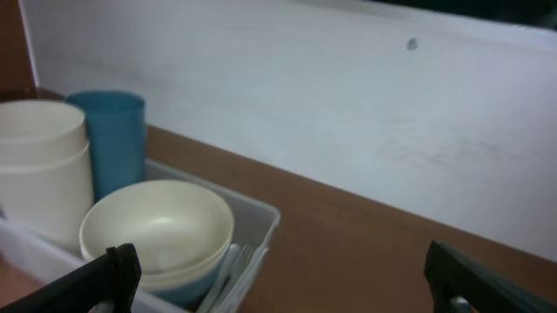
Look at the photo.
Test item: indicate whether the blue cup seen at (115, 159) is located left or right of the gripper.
left
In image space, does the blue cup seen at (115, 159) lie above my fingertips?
yes
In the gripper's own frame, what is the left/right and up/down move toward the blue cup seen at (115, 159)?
left by 20.6 cm, down by 8.1 cm
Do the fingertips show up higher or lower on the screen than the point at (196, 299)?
higher
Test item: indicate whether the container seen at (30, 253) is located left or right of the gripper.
left
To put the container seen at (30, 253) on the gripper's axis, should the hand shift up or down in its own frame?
down
